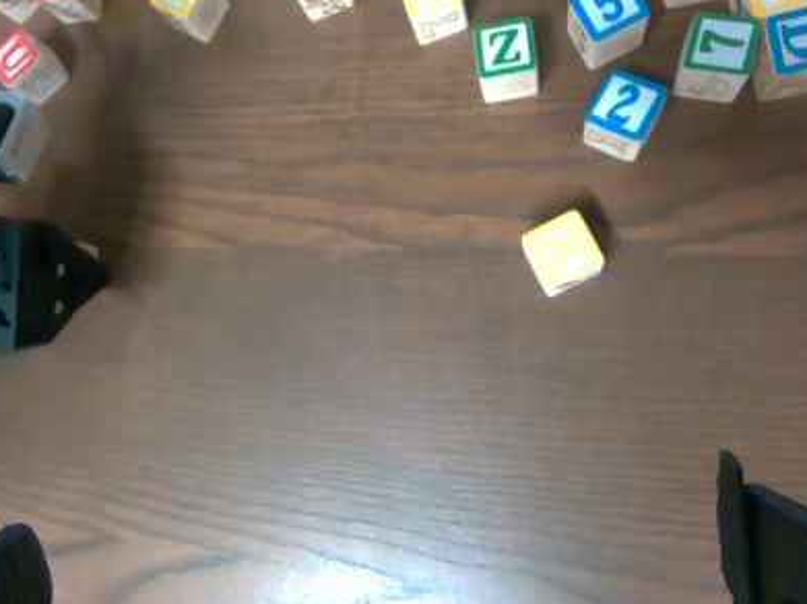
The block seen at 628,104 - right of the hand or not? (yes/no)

yes

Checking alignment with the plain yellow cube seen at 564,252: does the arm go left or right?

right

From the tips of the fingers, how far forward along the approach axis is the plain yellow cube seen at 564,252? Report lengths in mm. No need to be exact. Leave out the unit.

238

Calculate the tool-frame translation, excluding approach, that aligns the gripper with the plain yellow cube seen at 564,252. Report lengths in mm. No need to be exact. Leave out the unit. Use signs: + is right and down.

[96, 35]

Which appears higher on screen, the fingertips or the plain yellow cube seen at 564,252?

the plain yellow cube seen at 564,252

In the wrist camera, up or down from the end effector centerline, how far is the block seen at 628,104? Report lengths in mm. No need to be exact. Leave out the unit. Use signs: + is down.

-31

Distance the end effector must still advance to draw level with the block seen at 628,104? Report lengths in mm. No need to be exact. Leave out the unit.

268

